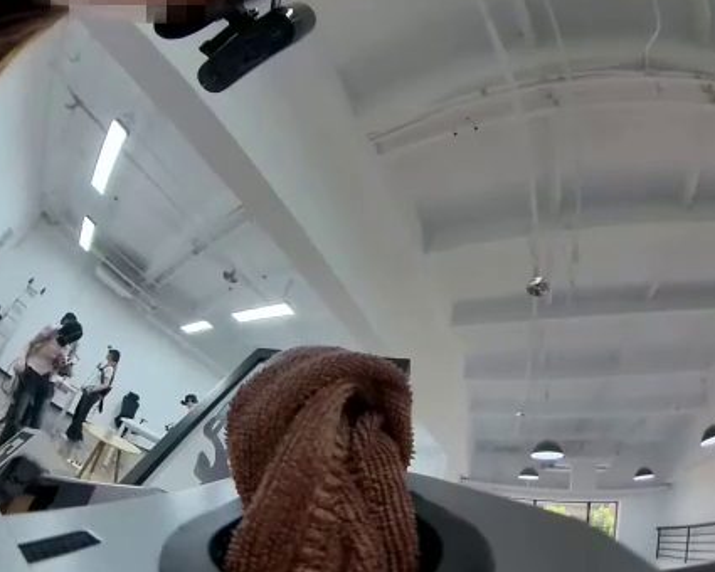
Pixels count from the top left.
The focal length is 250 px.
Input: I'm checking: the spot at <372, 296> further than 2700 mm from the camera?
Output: Nope.
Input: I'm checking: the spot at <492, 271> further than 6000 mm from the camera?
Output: Nope.
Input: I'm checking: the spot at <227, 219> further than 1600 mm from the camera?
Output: Yep.
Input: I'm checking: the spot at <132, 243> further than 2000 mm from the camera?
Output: Yep.
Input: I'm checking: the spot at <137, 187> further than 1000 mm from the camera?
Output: Yep.
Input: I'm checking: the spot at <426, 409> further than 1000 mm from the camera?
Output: Yep.
